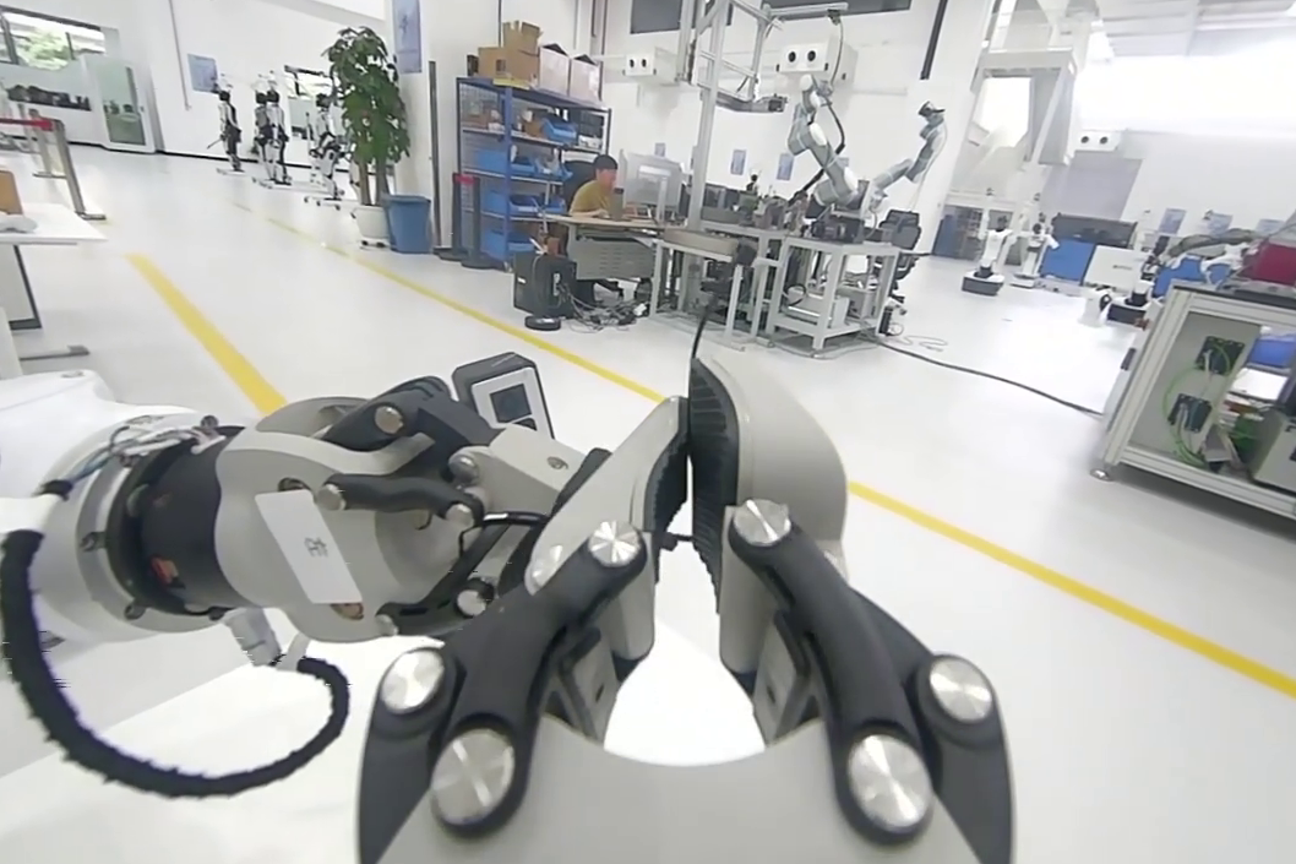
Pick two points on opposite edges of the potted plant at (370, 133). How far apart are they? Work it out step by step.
Actual size ≈ 52.9 cm
Opposite edges: (348, 137), (407, 127)
Apparent size = √((407 − 348)² + (137 − 127)²) = 60 px
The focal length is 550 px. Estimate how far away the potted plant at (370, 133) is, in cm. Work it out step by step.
Distance from the camera = focal length × actual size / apparent size = 550 × 52.9 / 60 = 484.9 cm
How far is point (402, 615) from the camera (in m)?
0.176
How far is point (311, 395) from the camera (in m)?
2.397
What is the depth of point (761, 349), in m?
3.953
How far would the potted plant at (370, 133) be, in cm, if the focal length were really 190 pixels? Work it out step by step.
Distance from the camera = focal length × actual size / apparent size = 190 × 52.9 / 60 = 167.5 cm
